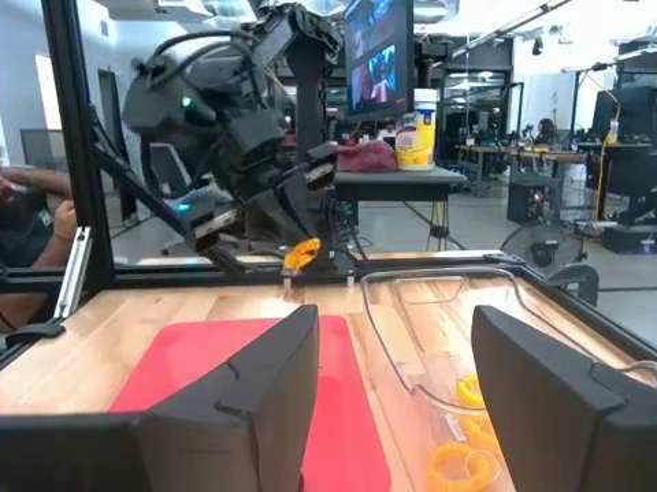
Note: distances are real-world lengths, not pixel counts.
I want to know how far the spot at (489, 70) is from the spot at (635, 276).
300cm
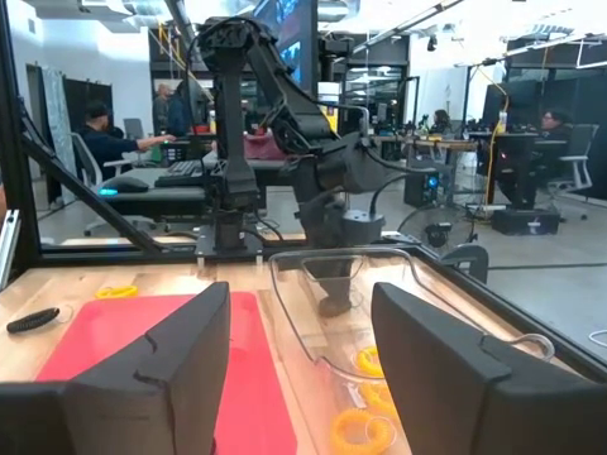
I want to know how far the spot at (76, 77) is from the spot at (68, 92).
35cm
